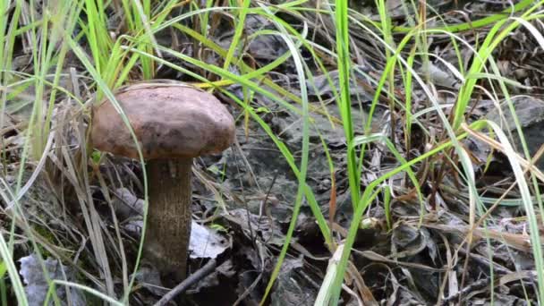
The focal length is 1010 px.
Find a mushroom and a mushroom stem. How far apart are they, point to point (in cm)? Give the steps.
Mushroom: pixel (165, 154), depth ~ 58.5 cm
Mushroom stem: pixel (169, 214), depth ~ 64.7 cm
Difference in the image plane ~ 3.9 cm
Depth difference = 64.7 - 58.5 = 6.2 cm
Distance = sqrt(difference in the image plane**2 + depth difference**2) = sqrt(3.9**2 + 6.2**2) = 7.3 cm
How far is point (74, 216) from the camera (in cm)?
64.1
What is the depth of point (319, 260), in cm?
69.4
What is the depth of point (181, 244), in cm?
65.4
